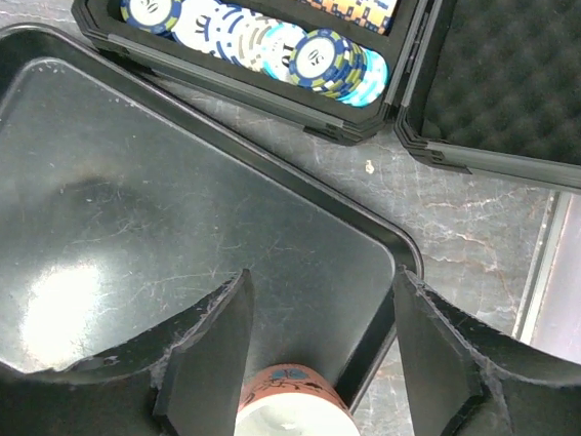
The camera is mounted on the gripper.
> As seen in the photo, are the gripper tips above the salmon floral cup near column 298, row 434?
Yes.
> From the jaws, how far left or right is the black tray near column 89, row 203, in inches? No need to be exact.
7 inches to the left, approximately.
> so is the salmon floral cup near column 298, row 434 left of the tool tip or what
yes
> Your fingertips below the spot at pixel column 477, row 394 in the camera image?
No.
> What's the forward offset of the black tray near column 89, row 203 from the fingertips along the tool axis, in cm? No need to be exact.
About 14 centimetres.
